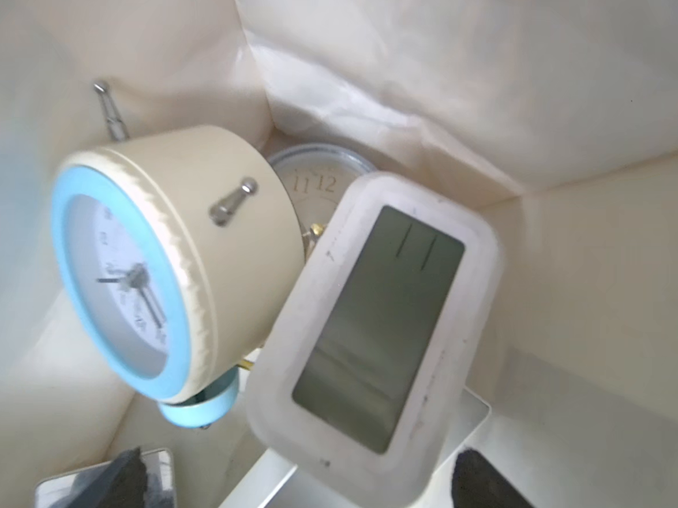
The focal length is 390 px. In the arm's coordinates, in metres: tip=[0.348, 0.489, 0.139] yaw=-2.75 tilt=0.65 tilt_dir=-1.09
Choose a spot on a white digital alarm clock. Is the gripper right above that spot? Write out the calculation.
White digital alarm clock: at (358, 376)
Going straight down, the gripper lands at: (303, 464)
Offset right in the picture: about 0.015 m
Offset up in the picture: about 0.020 m
Picture right, in the arm's axes = (cos(yaw), sin(yaw)) = (cos(-2.75), sin(-2.75)) = (-0.924, -0.382)
Picture up, in the arm's axes = (-sin(yaw), cos(yaw)) = (0.382, -0.924)
Move = offset right * picture right + offset up * picture up = 0.015 * (-0.924, -0.382) + 0.020 * (0.382, -0.924) = (-0.006, -0.024) m
Goal = tip + move = (0.348, 0.489) + (-0.006, -0.024) = (0.342, 0.465) m
Distance to move = sqrt((-0.006)^2 + (-0.024)^2) = 0.025 m
Lined up (within 0.02 m)? 0.025 >= 0.02, so no
